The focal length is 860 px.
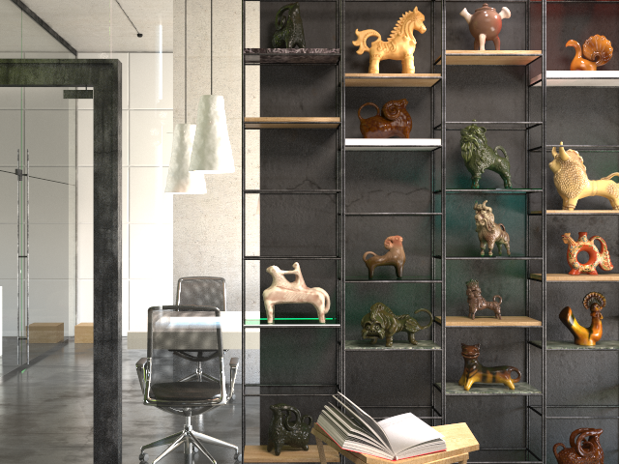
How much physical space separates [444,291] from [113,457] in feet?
6.36

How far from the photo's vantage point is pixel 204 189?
178 inches

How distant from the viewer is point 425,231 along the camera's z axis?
4.52 metres

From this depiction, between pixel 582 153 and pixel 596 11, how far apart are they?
2.47 feet

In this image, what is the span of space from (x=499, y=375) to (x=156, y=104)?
2259mm

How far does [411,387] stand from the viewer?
452 cm

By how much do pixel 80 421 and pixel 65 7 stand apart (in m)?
2.21

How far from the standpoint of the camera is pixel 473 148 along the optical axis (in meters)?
4.30

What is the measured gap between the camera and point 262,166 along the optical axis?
14.7 ft

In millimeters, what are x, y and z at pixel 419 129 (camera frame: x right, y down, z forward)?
(576, -542, 4513)

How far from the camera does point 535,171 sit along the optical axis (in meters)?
4.54

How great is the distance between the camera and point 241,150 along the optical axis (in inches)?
179

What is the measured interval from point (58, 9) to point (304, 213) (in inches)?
66.7

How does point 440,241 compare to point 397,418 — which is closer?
point 397,418

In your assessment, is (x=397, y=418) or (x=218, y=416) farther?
(x=218, y=416)

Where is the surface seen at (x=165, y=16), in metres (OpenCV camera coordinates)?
(-0.76, -1.14, 4.51)

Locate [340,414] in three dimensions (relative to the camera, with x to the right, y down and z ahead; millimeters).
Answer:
(143, 833, 3926)

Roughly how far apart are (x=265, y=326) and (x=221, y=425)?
0.70 meters

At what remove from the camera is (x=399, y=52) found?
4.32m

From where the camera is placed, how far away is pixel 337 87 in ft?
14.7
